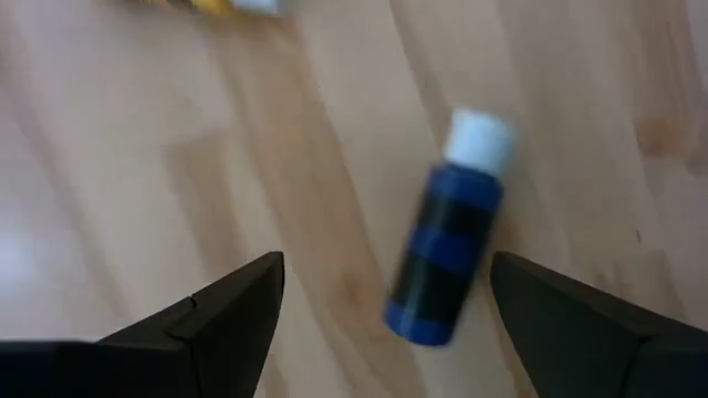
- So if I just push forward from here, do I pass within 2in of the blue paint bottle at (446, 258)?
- Yep
